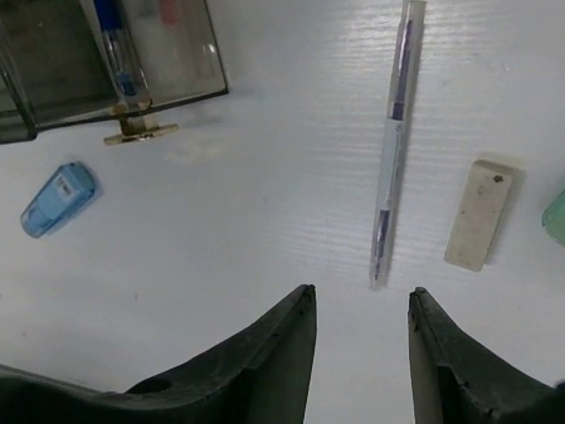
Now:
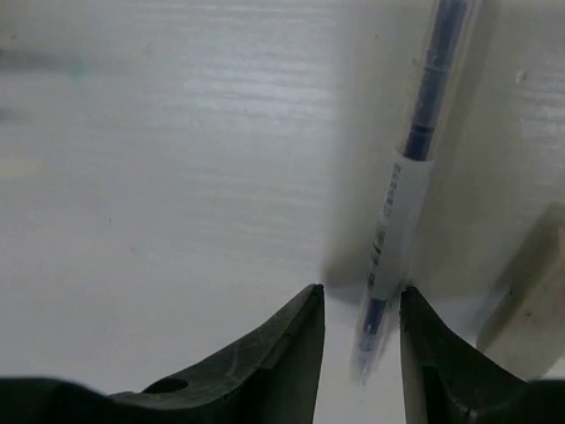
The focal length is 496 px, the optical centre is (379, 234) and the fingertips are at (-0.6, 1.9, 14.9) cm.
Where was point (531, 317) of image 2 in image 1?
[465, 214]
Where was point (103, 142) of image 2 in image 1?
[265, 133]
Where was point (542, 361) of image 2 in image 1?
[478, 250]
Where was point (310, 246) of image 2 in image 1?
[357, 188]
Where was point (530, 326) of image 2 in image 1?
[465, 221]
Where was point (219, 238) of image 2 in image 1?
[312, 187]
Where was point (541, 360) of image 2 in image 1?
[477, 247]
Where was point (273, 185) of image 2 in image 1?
[345, 151]
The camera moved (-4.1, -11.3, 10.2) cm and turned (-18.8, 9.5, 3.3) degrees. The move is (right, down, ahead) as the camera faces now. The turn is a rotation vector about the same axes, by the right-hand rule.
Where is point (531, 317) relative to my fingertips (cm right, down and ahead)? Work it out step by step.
Same point in image 1: (465, 214)
Lens distortion: small
Corrected for the turn = (465, 214) rotated by (18.8, -9.5, -3.3) degrees = (378, 41)
Parallax in y = 41 - 317 = -276 px
Pixels from centre = 41 - 234 = -193 px
Depth = (focal length * move down - pixels from centre * move ahead) / parallax = (496 * (-11.3) - (-193) * 10.2) / (-276) = (-5604.8 - (-1968.6)) / (-276) = -3636.2 / (-276) = 13.2 cm
Right of the camera = (x - centre x) * depth / focal length = (531 - 379) * 13.2 / 496 = 4.0 cm
Down from the camera = (y - centre y) * depth / focal length = (317 - 234) * 13.2 / 496 = 2.2 cm
From the fingertips = (right, down, depth) - fingertips = (4.0, 2.2, 13.2) - (-0.6, 1.9, 14.9) = (4.6, 0.3, -1.7) cm
Would closing now pinch that exact spot? maybe
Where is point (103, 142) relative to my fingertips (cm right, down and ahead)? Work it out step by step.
Same point in image 1: (265, 133)
Lens distortion: small
Corrected for the turn = (265, 133) rotated by (18.8, -9.5, -3.3) degrees = (138, -58)
Parallax in y = -58 - 142 = -200 px
Pixels from centre = -58 - 234 = -292 px
Depth = (focal length * move down - pixels from centre * move ahead) / parallax = (496 * (-11.3) - (-292) * 10.2) / (-200) = (-5604.8 - (-2978.4)) / (-200) = -2626.4 / (-200) = 13.1 cm
Right of the camera = (x - centre x) * depth / focal length = (103 - 379) * 13.1 / 496 = -7.3 cm
Down from the camera = (y - centre y) * depth / focal length = (142 - 234) * 13.1 / 496 = -2.4 cm
From the fingertips = (right, down, depth) - fingertips = (-7.3, -2.4, 13.1) - (-0.6, 1.9, 14.9) = (-6.7, -4.3, -1.8) cm
Would closing now pinch that exact spot? no
